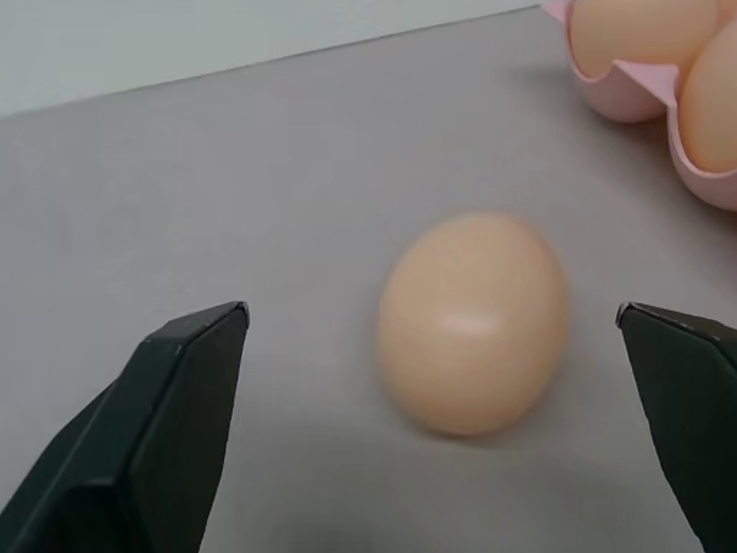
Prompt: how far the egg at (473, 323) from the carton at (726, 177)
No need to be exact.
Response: 3 inches.

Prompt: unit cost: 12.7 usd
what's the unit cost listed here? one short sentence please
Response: the unit cost is 12.7 usd.

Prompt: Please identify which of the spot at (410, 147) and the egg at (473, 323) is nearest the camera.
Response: The egg at (473, 323).

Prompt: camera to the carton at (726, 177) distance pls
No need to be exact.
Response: 5 inches.

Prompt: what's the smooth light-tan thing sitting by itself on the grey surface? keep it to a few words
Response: an egg

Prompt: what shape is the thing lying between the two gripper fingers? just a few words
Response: a rounded oval

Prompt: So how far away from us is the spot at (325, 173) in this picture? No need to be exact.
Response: 7 inches.

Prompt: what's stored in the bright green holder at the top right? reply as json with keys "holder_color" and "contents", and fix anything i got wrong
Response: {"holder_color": "pink, not bright green", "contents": "eggs"}

